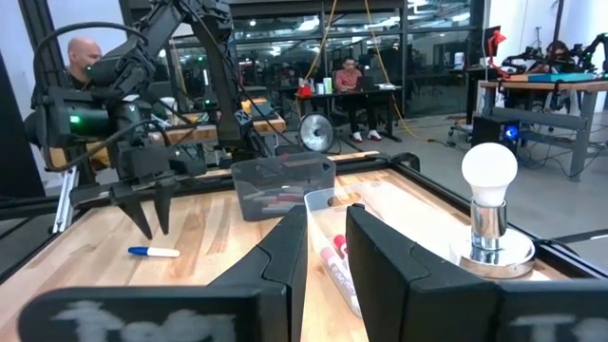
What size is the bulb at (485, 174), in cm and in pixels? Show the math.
Actual size ≈ 7.1 cm
Edges: (474, 198), (501, 144)
Size in the image = sqrt((501 - 474)^2 + (198 - 144)^2) = 60 px
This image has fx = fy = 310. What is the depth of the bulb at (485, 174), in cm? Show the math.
Distance = focal length * actual size / size in the image = 310 * 7.1 / 60 = 36.7 cm
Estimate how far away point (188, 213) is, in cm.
63.4
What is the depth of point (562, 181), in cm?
274.1
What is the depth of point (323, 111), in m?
3.670
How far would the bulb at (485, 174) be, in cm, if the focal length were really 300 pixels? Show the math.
Distance = focal length * actual size / size in the image = 300 * 7.1 / 60 = 35.5 cm
